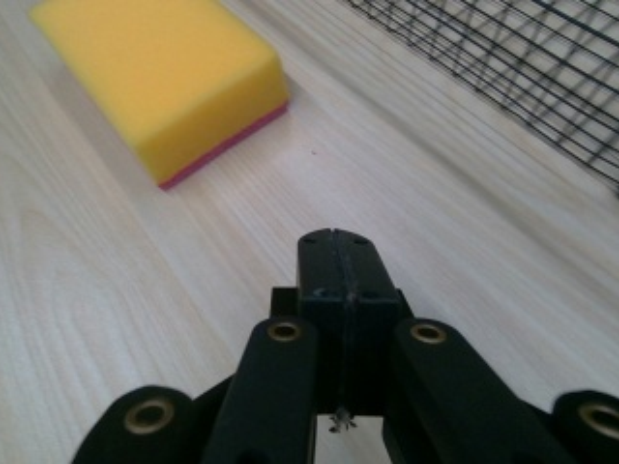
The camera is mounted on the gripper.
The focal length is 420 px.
Question: Which of the two, the surface at <41, 316> or the surface at <416, 28>, is further from the camera? Answer in a sentence.
Answer: Depth comparison of the surface at <41, 316> and the surface at <416, 28>: the farther is the surface at <416, 28>.

Question: What is the distance between the surface at <153, 265> and the sponge at <165, 78>, measured point to point? Answer in a sentence.
Answer: The actual distance between the surface at <153, 265> and the sponge at <165, 78> is close to 7 cm.

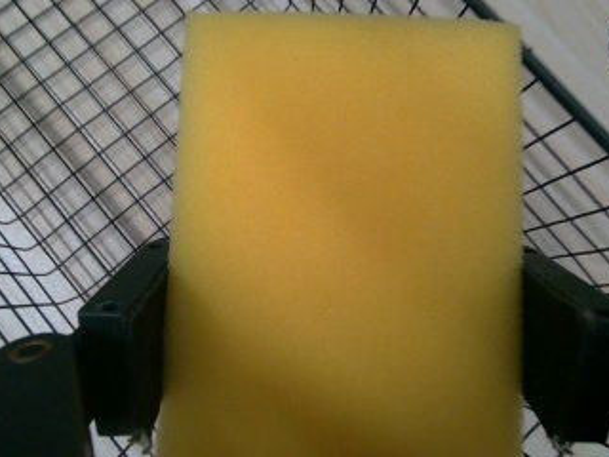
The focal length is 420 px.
Question: Which of the two, the surface at <50, 284> or the surface at <292, 341>, is further from the camera? Answer in a sentence.
Answer: Depth comparison of the surface at <50, 284> and the surface at <292, 341>: the farther is the surface at <50, 284>.

Question: What is the distance between the surface at <50, 284> and the surface at <292, 341>, measured point to point? Answer in a sentence.
Answer: The actual distance between the surface at <50, 284> and the surface at <292, 341> is close to 12 cm.

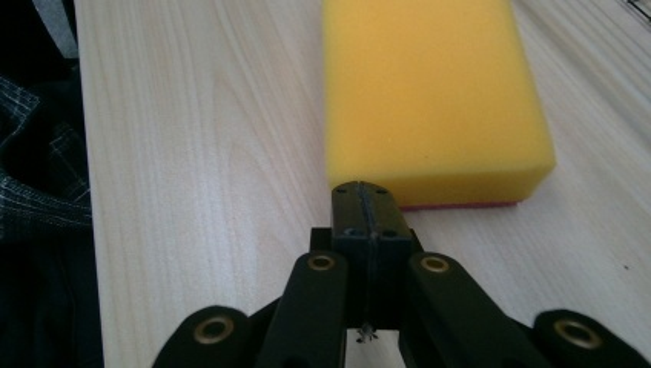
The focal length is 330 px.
Question: Which of the two, the surface at <613, 223> or the surface at <264, 109>, is further from the camera? Answer in a sentence.
Answer: Depth comparison of the surface at <613, 223> and the surface at <264, 109>: the farther is the surface at <264, 109>.

Question: What is the distance between the surface at <502, 59> and the sponge at <430, 92>, measured point to point? Answer in a sentence.
Answer: The actual distance between the surface at <502, 59> and the sponge at <430, 92> is close to 3 cm.

